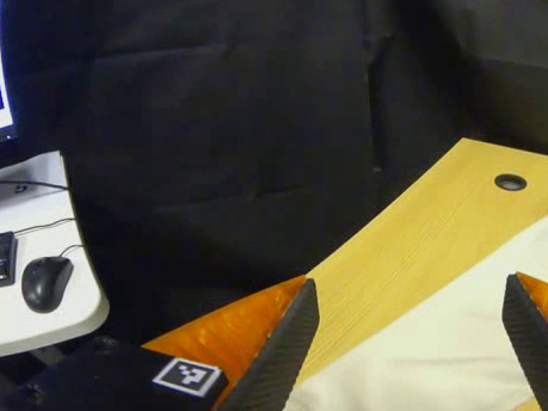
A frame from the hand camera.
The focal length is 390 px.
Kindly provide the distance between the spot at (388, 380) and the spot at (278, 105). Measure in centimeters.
59 centimeters

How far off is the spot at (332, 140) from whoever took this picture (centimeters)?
78 centimeters

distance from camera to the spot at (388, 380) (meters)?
0.27 meters

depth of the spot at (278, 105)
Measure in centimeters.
72 centimeters

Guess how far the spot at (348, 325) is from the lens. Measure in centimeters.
34 centimeters

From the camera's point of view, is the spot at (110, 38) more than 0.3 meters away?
yep

